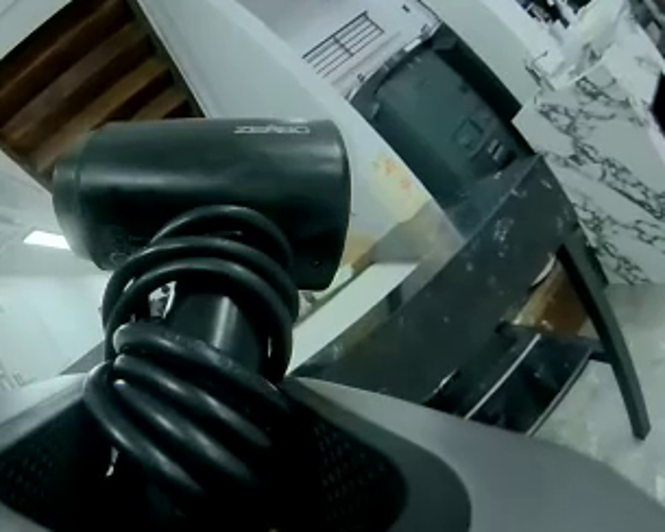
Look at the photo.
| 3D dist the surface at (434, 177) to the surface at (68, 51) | 2.08 m. |
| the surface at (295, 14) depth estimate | 5.67 m. |
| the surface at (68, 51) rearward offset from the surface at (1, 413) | 1.14 m. |
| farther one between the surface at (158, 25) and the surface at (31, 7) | The surface at (158, 25). |
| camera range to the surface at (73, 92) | 1.34 m. |
